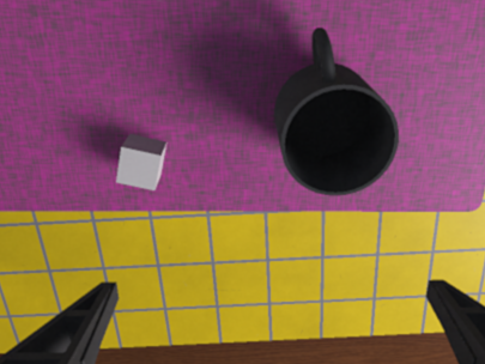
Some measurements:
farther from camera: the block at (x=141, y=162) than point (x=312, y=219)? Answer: nope
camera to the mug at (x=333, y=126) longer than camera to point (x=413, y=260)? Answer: nope
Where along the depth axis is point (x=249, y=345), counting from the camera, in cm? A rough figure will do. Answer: around 170 cm
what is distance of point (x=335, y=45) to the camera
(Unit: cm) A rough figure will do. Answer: around 41 cm
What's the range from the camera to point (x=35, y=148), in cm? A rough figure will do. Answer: around 46 cm
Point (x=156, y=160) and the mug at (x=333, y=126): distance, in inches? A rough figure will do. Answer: around 7 in
